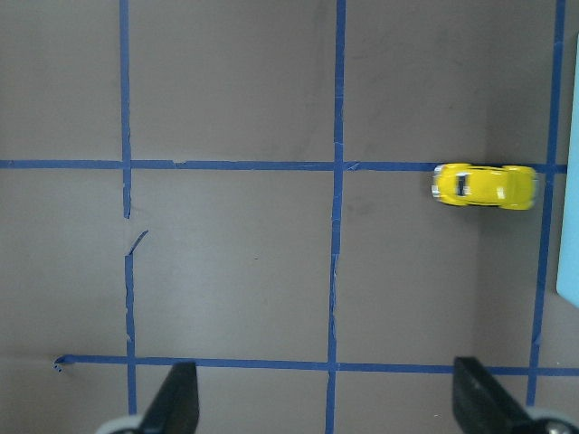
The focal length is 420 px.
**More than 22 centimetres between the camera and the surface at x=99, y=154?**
yes

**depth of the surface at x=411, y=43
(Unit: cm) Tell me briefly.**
It's roughly 46.4 centimetres from the lens.

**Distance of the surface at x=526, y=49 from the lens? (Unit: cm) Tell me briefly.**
Its depth is about 45.9 centimetres.

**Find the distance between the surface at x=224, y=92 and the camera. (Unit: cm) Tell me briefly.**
About 47.9 centimetres from the camera.

